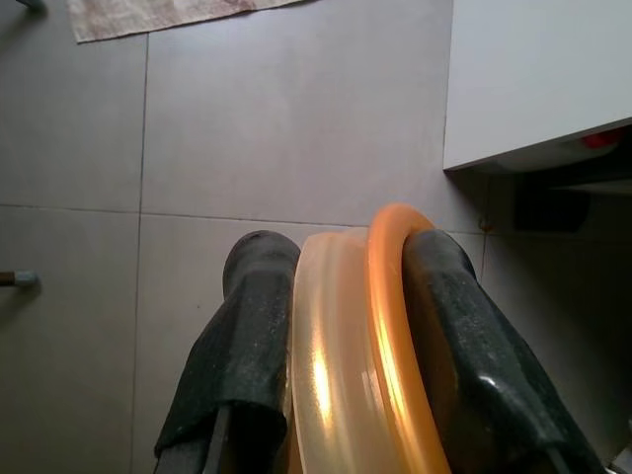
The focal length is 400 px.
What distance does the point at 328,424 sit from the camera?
6.0 cm

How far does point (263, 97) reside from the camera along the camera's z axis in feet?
2.123

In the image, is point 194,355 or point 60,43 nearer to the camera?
point 194,355

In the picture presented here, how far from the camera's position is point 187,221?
645mm

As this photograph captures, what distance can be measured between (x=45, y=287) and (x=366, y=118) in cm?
58.9

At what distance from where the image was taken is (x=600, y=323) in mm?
812

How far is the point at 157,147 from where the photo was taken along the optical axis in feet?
2.083

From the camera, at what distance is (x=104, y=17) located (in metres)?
0.617

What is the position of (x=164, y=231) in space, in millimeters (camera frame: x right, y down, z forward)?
(-256, -10, 642)

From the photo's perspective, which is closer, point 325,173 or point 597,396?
point 325,173

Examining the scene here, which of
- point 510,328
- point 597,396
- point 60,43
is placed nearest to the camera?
point 510,328

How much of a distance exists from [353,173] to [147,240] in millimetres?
355

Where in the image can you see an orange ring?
(390, 327)

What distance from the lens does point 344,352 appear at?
0.214 ft

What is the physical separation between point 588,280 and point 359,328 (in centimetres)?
90.3

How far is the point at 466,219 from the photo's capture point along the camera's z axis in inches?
27.62

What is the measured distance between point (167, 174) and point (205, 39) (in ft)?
0.739

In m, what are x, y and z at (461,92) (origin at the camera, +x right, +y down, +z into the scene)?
(0.221, -0.230, 0.625)
